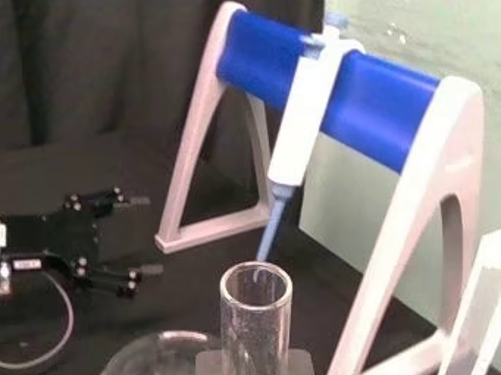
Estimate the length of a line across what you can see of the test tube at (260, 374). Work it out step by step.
Actual size ≈ 1.5 cm
Endpoints: (224, 374), (287, 374)
Apparent size = 287 - 224 = 63 px
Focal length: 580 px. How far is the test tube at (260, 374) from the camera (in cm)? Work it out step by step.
Distance = focal length · actual size / apparent size = 580 · 1.5 / 63 = 13.8 cm
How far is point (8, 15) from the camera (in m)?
0.800
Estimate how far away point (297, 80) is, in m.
0.457
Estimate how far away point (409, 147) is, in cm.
41.0
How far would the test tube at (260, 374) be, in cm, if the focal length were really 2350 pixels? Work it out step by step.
Distance = focal length · actual size / apparent size = 2350 · 1.5 / 63 = 56.0 cm
